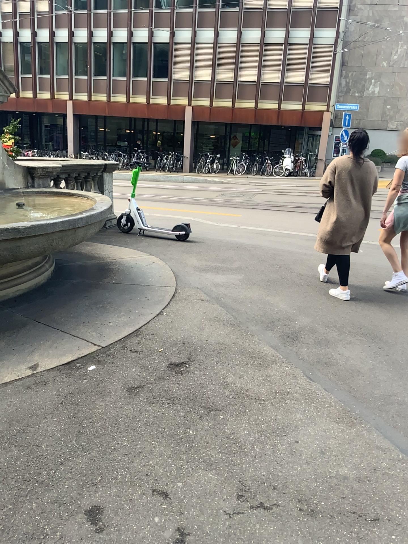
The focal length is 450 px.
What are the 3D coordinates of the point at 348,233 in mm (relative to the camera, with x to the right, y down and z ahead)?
(1422, -316, 4434)

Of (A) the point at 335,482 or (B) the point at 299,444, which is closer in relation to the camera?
(A) the point at 335,482

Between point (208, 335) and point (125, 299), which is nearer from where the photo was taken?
point (208, 335)

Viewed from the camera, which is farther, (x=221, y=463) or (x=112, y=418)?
(x=112, y=418)

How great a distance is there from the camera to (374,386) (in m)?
2.90

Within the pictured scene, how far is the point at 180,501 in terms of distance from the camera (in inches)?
74.6

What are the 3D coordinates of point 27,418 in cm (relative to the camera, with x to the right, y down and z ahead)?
(-92, 80, 237)

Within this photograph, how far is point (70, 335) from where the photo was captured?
11.0ft

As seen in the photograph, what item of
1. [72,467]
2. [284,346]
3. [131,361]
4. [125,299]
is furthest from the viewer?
[125,299]

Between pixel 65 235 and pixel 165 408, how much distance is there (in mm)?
1885

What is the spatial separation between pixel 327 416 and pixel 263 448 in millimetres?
508

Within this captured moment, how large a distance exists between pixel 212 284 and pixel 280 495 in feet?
9.42

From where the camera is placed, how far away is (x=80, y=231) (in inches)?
156

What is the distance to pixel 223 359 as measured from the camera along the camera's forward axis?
3.18 meters

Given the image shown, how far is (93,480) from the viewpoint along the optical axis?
1982 mm

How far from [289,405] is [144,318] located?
5.00 feet

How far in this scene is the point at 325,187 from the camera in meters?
4.49

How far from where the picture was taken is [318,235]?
4.56 meters

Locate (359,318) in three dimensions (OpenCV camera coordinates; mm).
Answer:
(1405, 475, 4082)

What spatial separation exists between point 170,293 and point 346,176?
6.67ft

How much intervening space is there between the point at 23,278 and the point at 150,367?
5.97 ft

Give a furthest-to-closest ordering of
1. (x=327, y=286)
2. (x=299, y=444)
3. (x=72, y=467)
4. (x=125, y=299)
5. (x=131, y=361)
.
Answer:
1. (x=327, y=286)
2. (x=125, y=299)
3. (x=131, y=361)
4. (x=299, y=444)
5. (x=72, y=467)

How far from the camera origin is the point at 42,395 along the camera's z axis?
2.59 m
